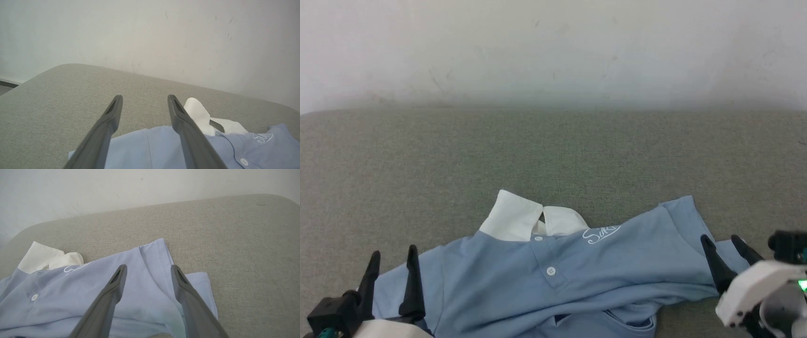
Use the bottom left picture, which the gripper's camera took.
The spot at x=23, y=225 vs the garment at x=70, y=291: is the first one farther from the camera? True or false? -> True.
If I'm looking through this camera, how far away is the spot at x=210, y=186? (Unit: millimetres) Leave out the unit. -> 419
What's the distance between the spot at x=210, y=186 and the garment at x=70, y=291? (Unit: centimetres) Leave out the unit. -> 52.4
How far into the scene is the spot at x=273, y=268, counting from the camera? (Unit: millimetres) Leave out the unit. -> 167
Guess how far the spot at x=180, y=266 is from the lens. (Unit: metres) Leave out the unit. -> 0.196
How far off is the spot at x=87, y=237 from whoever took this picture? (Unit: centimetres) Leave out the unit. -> 31.1
